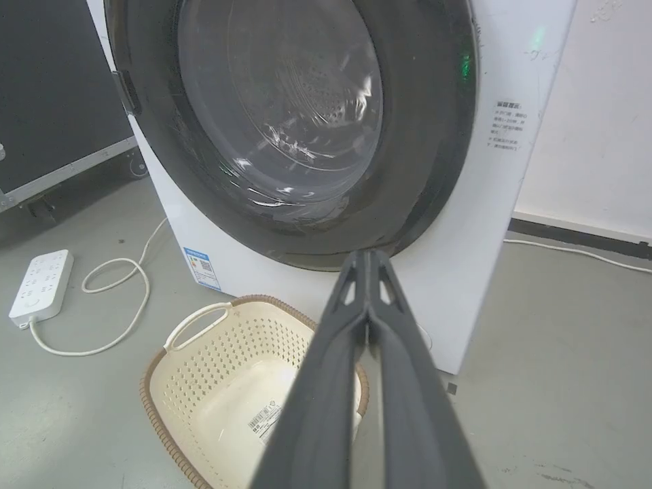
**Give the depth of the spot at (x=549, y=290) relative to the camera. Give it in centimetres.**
75.2 centimetres

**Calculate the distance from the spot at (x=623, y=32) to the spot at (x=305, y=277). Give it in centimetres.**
80.2 centimetres

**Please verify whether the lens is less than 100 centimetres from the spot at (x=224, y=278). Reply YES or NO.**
YES

